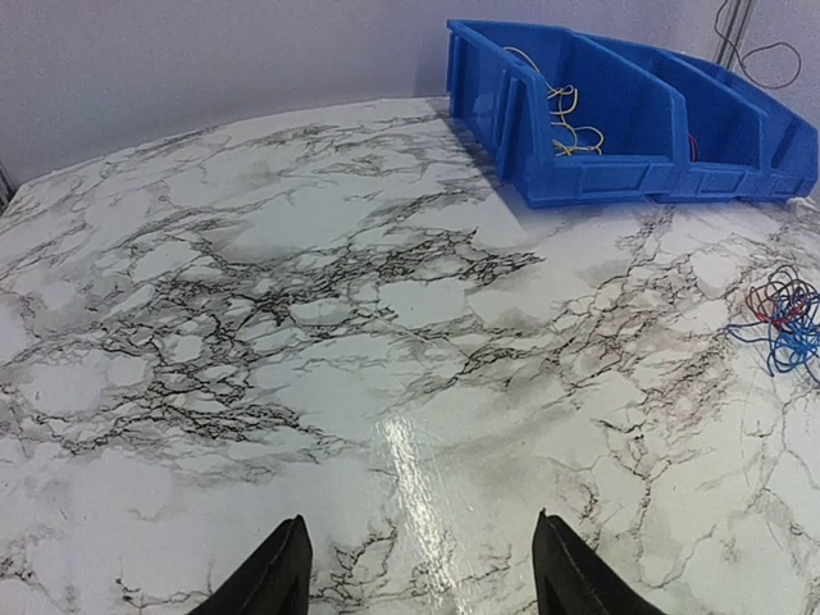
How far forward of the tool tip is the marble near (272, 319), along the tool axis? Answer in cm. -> about 17.6 cm
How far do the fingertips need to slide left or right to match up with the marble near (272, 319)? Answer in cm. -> left 9.4 cm
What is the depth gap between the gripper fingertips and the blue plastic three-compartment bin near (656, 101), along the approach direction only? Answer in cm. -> about 30.5 cm
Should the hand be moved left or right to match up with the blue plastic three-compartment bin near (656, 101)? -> right
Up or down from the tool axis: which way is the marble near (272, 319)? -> down
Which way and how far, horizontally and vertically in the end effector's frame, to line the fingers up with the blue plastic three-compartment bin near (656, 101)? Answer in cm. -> right 21.2 cm, then up 13.0 cm
